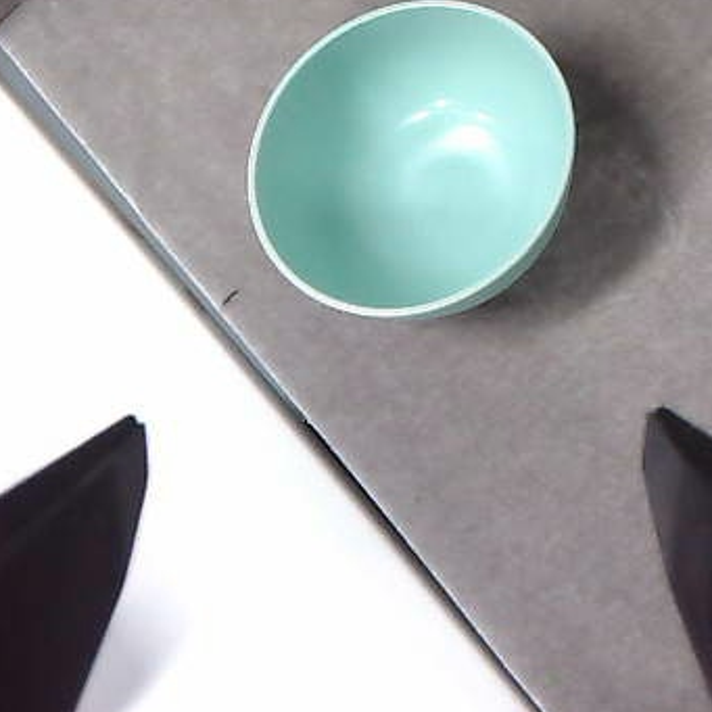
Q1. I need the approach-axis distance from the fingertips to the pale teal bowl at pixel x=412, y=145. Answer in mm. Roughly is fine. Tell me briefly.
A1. About 261 mm, forward only.

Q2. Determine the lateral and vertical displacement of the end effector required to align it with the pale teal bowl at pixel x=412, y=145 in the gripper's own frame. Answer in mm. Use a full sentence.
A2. Move the gripper 7 mm to the right and 39 mm down.

